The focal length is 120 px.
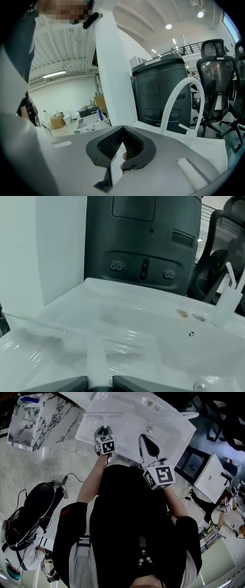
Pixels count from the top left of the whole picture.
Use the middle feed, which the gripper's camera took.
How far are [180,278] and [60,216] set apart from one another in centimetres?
50.8

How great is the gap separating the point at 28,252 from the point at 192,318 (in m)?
0.431

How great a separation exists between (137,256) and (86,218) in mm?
244

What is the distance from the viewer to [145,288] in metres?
0.379

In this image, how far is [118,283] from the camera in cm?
38.3

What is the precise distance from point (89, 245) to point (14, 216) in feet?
0.975

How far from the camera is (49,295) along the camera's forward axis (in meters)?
0.243

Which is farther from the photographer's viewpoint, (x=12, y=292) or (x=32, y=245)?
(x=12, y=292)

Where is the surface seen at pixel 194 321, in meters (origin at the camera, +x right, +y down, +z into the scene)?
(0.202, 0.070, 0.312)

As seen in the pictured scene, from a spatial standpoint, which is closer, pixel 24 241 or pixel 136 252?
pixel 24 241

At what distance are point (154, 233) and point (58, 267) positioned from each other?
1.210 ft

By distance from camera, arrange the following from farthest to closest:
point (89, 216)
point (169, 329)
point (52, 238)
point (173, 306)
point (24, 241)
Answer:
1. point (89, 216)
2. point (173, 306)
3. point (169, 329)
4. point (52, 238)
5. point (24, 241)

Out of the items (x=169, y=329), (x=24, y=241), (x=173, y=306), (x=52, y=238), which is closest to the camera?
(x=24, y=241)

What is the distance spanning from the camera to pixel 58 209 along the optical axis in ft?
0.720

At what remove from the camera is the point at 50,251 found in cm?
22.6

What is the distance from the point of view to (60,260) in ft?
0.887

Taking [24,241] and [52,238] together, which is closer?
[24,241]

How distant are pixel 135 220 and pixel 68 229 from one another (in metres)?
0.258

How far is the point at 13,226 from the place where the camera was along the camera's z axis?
6.62 inches

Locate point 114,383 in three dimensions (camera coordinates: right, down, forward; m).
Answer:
(-0.003, 0.078, 0.086)

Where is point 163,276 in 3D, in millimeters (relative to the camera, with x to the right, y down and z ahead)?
(175, -76, 513)

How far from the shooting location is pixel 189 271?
530mm

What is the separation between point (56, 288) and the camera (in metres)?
0.272
